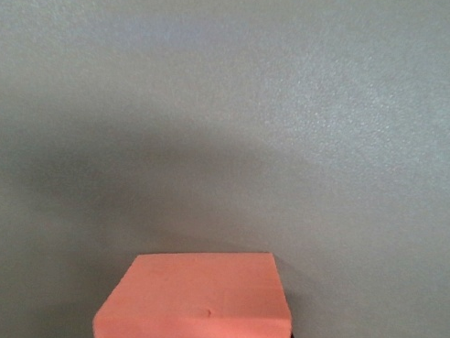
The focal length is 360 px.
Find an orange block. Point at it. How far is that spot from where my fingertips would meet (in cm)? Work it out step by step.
Where the fingertips would meet: pixel (202, 323), depth ≈ 16.4 cm
Orange block: pixel (193, 328), depth ≈ 10.7 cm
Forward = object depth − fingertip depth = 10.7 − 16.4 = -5.7 cm
Right of the fingertips ≈ 0.1 cm
Down from the fingertips ≈ -1.9 cm
Distance = √(forward² + right² + down²) = √((-5.7)² + 0.1² + (-1.9)²) = 6.0 cm
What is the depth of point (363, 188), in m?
0.156
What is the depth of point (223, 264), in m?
0.150
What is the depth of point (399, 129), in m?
0.151
